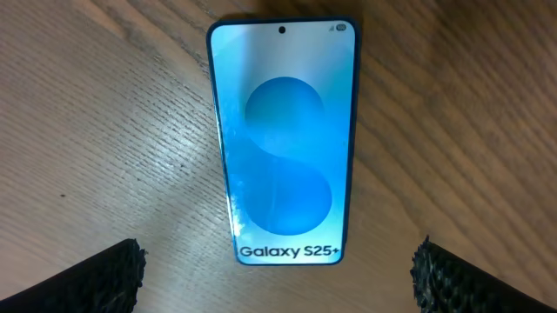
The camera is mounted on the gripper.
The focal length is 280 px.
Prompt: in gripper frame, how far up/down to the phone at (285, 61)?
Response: Go 5 centimeters up.

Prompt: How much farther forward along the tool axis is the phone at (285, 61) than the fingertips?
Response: Around 8 centimeters forward.

